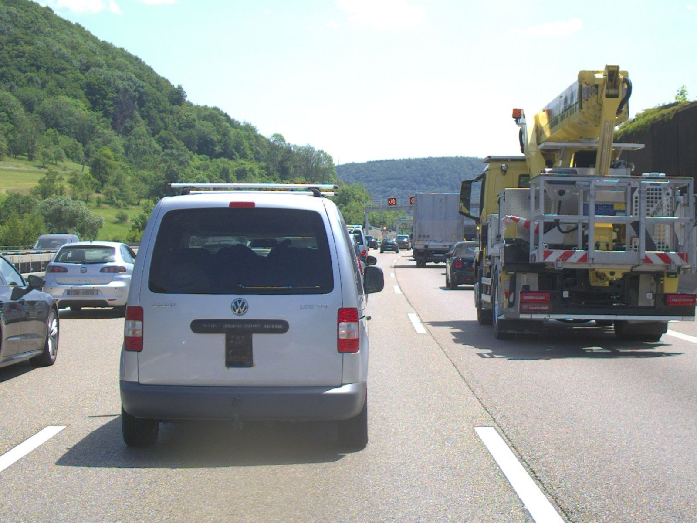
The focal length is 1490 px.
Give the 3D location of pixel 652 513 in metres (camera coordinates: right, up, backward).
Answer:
(1.68, -1.38, -8.24)

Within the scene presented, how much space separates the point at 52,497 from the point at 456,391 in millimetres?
6623

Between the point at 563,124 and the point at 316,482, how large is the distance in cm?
1659

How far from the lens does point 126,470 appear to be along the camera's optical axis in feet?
31.9

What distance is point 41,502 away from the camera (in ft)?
28.1

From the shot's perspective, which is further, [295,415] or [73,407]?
[73,407]

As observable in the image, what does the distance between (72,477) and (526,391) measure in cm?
631

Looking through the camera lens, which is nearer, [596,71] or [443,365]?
[443,365]

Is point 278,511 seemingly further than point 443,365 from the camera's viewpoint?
No

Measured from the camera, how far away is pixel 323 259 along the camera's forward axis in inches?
415

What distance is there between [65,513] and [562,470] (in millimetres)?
3314

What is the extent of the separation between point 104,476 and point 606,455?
3.53m

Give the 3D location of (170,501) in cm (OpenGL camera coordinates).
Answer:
(-101, -136, -851)

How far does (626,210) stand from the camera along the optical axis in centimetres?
1970

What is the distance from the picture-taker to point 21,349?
17.0 m

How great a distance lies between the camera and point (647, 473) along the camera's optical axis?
9528mm

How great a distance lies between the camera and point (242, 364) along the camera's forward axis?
31.6 feet

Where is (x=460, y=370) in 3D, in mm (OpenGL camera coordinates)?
(1282, -1240, -17060)

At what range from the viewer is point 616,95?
1943cm

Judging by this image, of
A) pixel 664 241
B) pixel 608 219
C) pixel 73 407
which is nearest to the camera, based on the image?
pixel 73 407

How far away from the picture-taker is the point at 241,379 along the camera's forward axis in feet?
31.7

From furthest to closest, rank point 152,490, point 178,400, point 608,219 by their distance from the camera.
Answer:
point 608,219 → point 178,400 → point 152,490

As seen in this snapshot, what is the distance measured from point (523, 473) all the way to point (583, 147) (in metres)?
11.7
